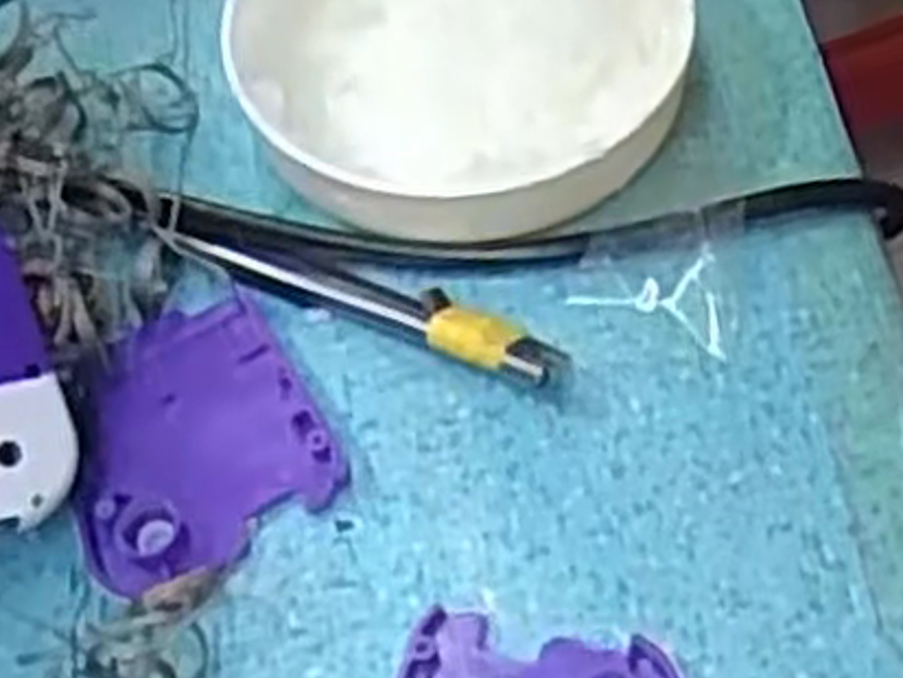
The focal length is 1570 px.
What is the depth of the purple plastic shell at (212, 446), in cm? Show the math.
Edges: (76, 521), (317, 397)
True span ≈ 5.6 cm
Span in the image = √((317 - 76)² + (521 - 397)²) = 271 px
Distance from the camera = focal length · true span / span in the image = 1570 · 5.6 / 271 = 32.4 cm
